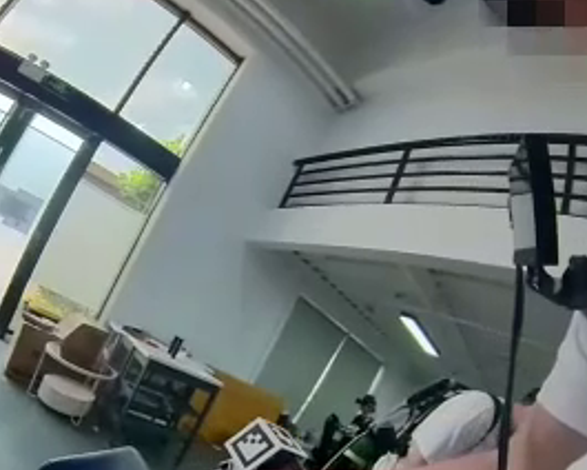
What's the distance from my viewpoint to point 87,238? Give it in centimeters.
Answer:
332.0 cm from the camera.
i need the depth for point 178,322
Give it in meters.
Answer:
Looks like 3.729 m.
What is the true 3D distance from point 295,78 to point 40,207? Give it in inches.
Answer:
About 148.2 in, straight-line.
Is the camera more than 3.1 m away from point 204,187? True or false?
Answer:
true
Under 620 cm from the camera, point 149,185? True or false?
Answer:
true
